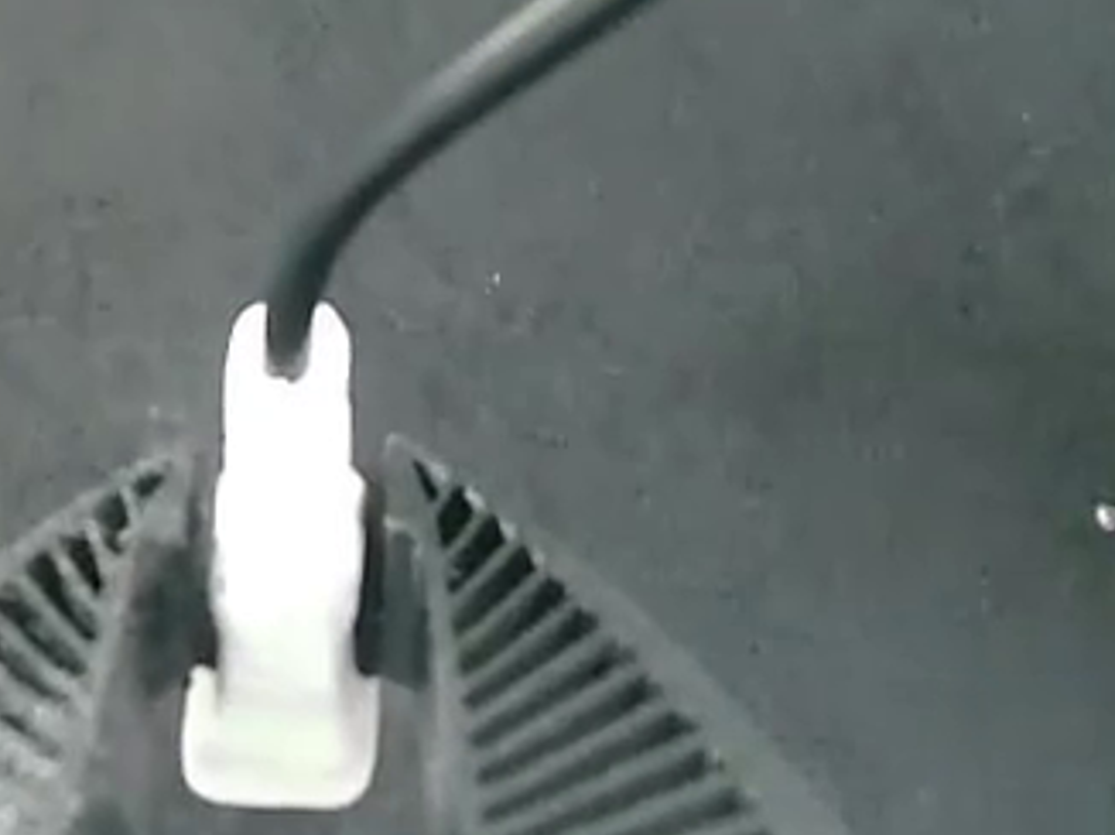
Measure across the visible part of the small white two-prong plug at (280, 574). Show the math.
Physical span ≈ 3.7 cm
Edge pixels: (280, 378), (280, 805)
Span in the image = 805 − 378 = 427 px
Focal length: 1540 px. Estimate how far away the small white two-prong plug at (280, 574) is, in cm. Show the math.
Depth = focal length × physical span ÷ span in the image = 1540 × 3.7 ÷ 427 = 13.3 cm
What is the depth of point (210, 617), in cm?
12.7
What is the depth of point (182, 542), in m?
0.121
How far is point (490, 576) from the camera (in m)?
0.112
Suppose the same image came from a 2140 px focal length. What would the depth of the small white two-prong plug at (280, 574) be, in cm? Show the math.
Depth = focal length × physical span ÷ span in the image = 2140 × 3.7 ÷ 427 = 18.5 cm
